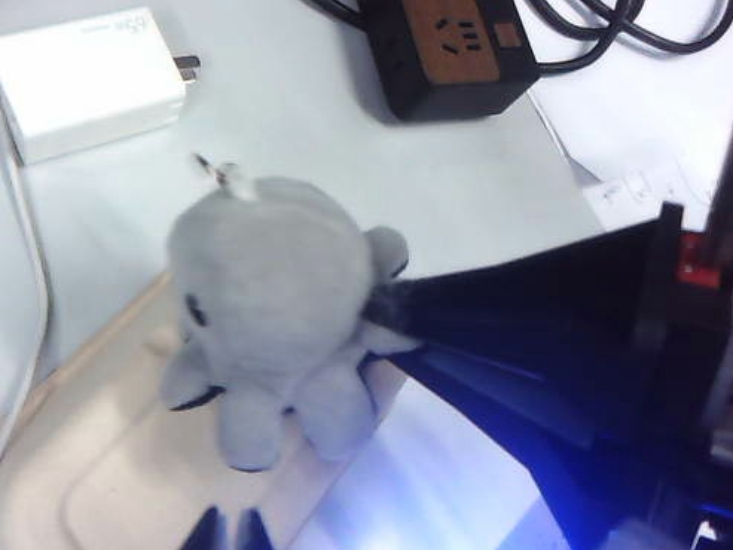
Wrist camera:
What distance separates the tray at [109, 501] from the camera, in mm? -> 244
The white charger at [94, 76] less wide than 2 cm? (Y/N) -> N.
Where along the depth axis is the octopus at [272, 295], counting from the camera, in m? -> 0.174
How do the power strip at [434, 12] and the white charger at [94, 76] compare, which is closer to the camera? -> white charger
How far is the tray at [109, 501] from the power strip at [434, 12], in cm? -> 25.9
